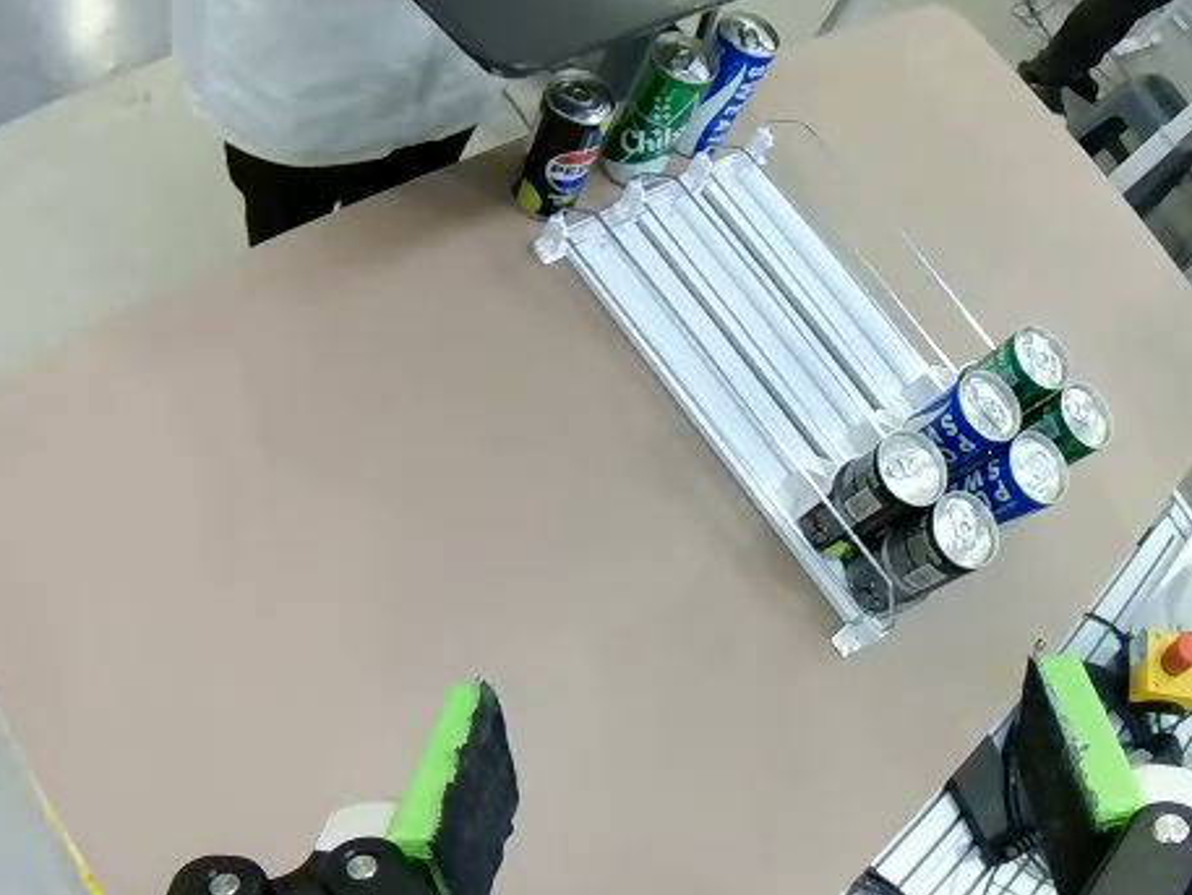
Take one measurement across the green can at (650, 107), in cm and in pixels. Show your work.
Physical span ≈ 4.8 cm
Edges: (630, 97), (686, 125)
Span in the image = √((686 - 630)² + (125 - 97)²) = 63 px
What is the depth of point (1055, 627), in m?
0.739
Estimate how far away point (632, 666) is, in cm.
59.6
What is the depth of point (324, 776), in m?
0.496
